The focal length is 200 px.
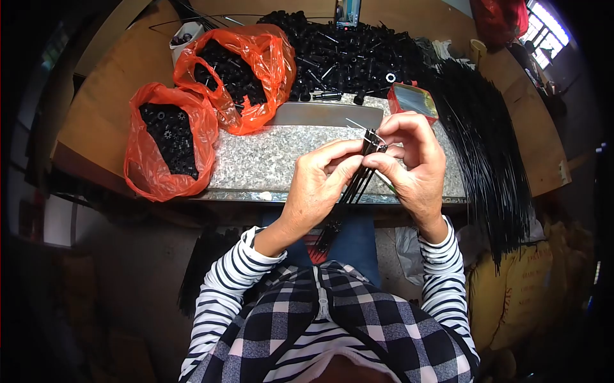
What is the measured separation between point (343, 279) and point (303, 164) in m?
0.247

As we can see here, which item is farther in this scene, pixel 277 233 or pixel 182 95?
pixel 182 95

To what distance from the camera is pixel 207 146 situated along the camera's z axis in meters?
0.341

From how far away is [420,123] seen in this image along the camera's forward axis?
0.469 ft

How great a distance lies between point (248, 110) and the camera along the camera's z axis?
41.2 centimetres

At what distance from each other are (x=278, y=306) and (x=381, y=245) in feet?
3.286

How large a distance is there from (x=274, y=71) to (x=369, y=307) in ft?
1.415

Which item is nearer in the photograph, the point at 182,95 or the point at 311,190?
the point at 311,190

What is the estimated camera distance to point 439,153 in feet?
0.479

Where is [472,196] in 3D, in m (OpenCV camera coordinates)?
(0.431, 0.008, 0.388)

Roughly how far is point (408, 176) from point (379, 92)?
385 mm

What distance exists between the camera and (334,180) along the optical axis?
0.668 ft

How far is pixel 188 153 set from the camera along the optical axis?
1.180 feet

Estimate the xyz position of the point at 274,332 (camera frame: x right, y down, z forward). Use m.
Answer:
(-0.039, 0.157, 0.177)

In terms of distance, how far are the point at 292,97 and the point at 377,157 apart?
0.322 m

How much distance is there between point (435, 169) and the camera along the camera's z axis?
15.2 centimetres

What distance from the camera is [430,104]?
42.8cm

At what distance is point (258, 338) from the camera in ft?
0.548

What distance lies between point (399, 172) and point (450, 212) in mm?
879

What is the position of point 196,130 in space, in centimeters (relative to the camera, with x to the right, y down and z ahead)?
(-21.9, -12.3, 32.3)
